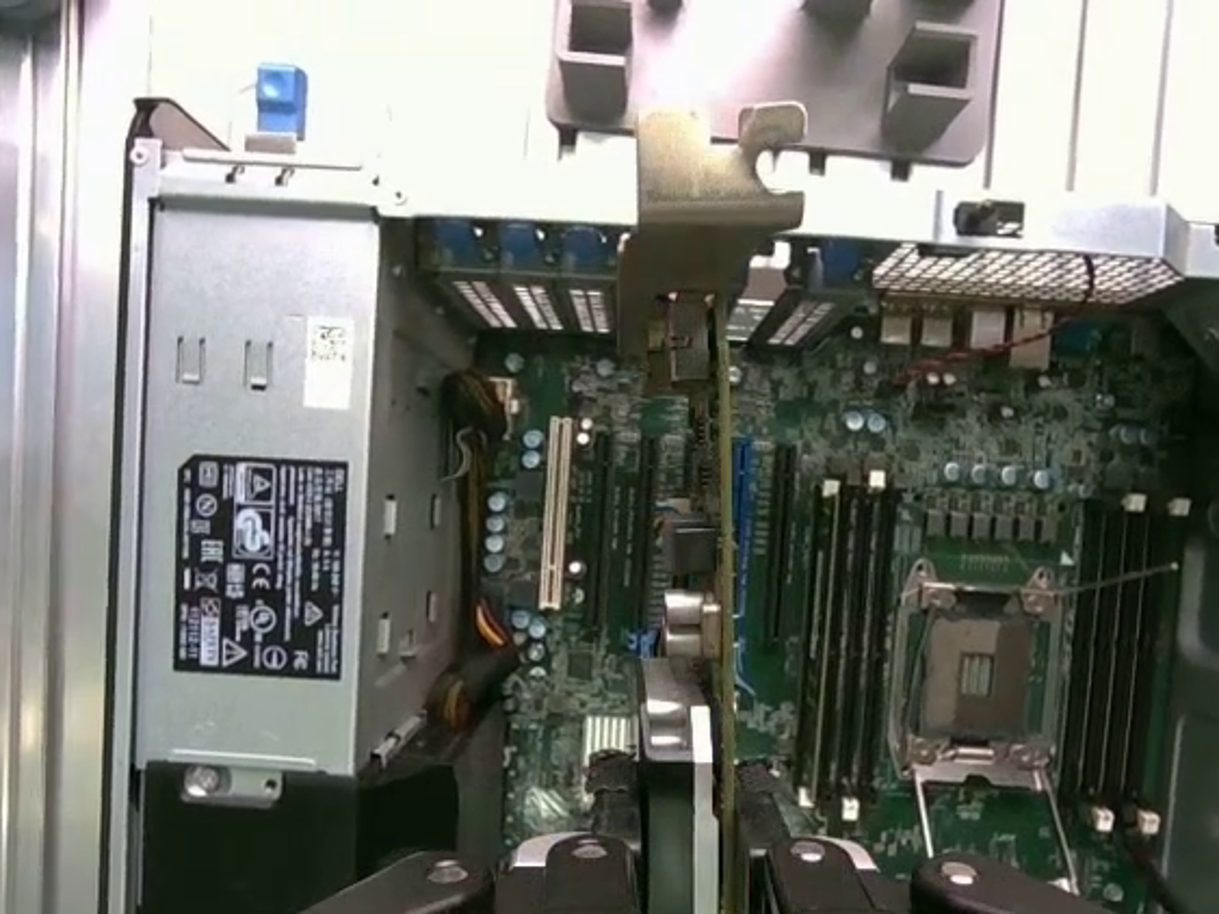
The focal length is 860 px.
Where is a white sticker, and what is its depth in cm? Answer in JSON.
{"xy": [328, 334], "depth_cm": 24.7}
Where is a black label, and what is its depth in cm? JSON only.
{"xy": [260, 520], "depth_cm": 24.8}
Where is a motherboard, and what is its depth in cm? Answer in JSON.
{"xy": [960, 525], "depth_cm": 38.7}
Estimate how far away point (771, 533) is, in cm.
39.1
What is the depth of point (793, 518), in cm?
39.1
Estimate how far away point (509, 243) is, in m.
0.272
